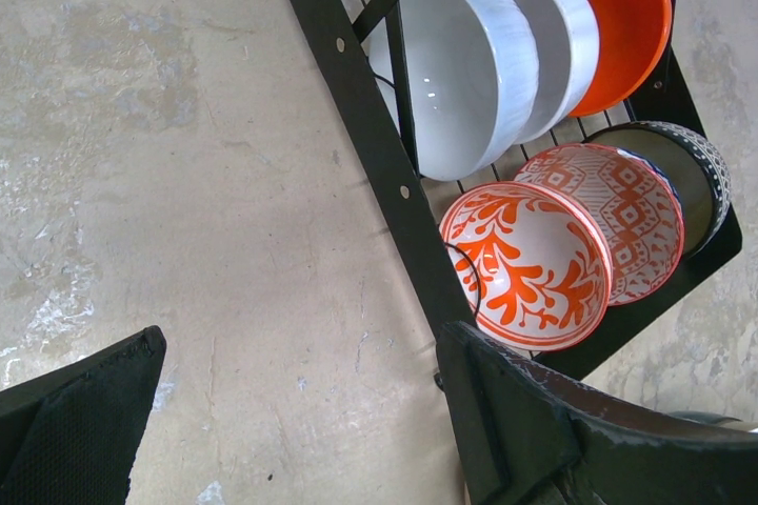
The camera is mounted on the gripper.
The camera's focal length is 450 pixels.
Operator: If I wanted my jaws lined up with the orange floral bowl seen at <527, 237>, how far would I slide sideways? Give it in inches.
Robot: Right: 5.1 in
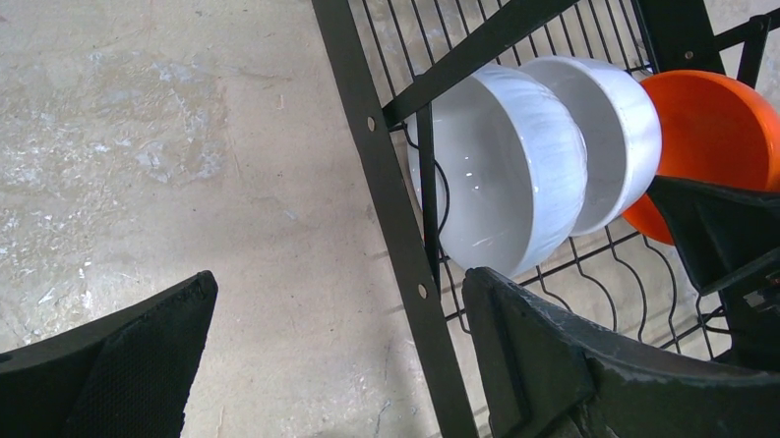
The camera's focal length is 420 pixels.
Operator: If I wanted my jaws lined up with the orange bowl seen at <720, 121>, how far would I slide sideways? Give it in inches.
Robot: Right: 8.9 in
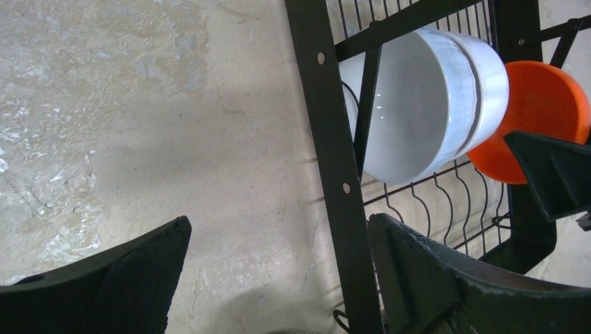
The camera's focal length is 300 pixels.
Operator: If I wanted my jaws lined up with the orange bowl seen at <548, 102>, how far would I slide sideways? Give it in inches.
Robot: Right: 8.6 in
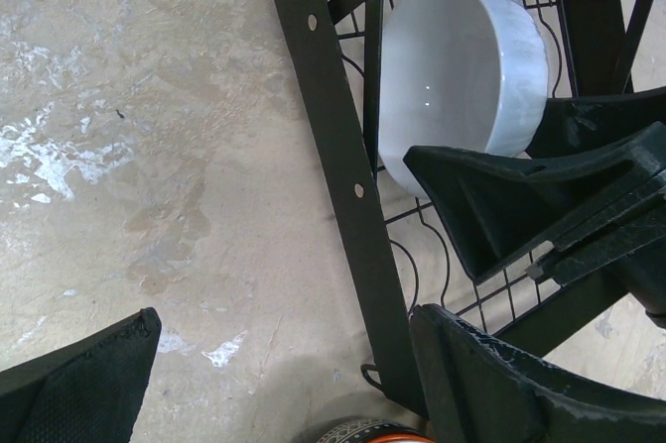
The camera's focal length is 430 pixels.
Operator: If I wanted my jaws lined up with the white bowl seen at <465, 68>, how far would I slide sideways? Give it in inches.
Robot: Right: 3.2 in
